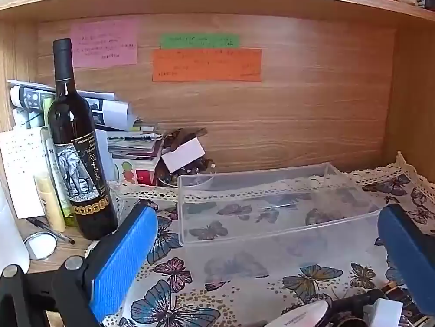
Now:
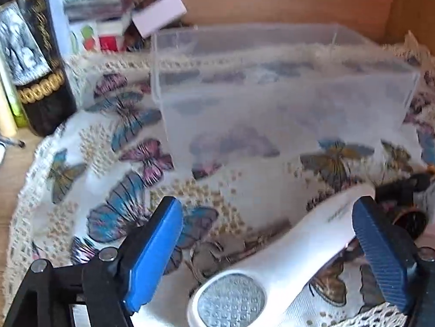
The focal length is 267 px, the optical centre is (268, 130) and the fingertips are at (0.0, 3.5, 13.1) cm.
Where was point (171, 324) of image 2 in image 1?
out of view
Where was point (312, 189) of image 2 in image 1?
[288, 302]
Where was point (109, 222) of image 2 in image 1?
[146, 312]
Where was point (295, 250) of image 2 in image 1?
out of view
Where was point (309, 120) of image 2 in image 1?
[296, 248]
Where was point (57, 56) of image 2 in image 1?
[103, 184]
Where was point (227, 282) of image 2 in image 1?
out of view
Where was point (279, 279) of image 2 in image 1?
out of view
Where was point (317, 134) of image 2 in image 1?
[300, 260]
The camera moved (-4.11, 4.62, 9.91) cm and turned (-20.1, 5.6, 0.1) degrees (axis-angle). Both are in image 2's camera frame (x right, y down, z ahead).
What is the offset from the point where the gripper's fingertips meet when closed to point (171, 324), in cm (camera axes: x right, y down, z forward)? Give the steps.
Match in image 1: out of view, so can't triangulate
Estimated depth ≈ 11.3 cm
Right of the camera ≈ -5.4 cm
Down from the camera ≈ 10.8 cm
Offset = (right, down, depth) − fingertips = (-5.4, 10.8, 11.3) − (0.0, 3.5, 13.1) = (-5.4, 7.3, -1.8) cm
Would closing now pinch that exact spot? no
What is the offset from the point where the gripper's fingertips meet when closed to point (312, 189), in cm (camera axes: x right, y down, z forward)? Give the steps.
Match in image 1: (288, 302)
Lens distortion: noticeable, but triangulation still works here
With the camera's turn undone = (288, 302) rotated by (20.1, -5.6, -0.1) degrees = (261, 190)
Parallax in x = 261 − 312 = -51 px
Pixels from centre = 261 − 268 = -7 px
Depth = (focal length × move right − pixels from centre × move ahead) / parallax = (267 × (-4.11) − (-7) × 9.91) / (-51) = (-1097.37 − (-69.37)) / (-51) = -1028 / (-51) = 20.2 cm
Right of the camera ≈ 3.4 cm
Down from the camera ≈ 4.6 cm
Offset = (right, down, depth) − fingertips = (3.4, 4.6, 20.2) − (0.0, 3.5, 13.1) = (3.4, 1.1, 7.1) cm
Would closing now pinch that exact spot? no
